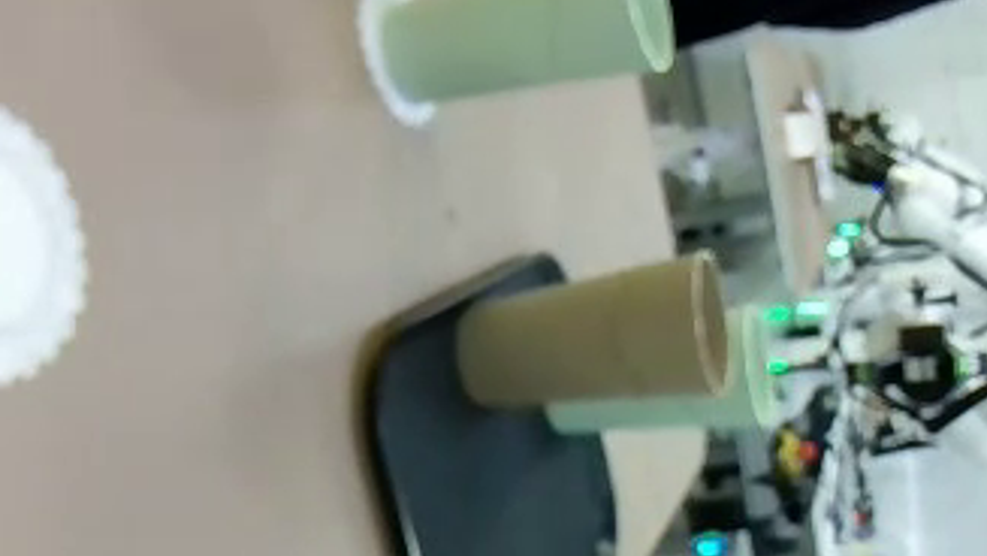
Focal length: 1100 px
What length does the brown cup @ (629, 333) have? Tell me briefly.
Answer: I'd say 0.166m.
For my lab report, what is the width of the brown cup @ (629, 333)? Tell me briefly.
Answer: Best guess: 0.069m.
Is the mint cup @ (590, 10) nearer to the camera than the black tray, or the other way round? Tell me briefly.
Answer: The mint cup is closer to the camera.
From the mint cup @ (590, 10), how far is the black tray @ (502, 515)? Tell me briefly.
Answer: They're about 0.328m apart.
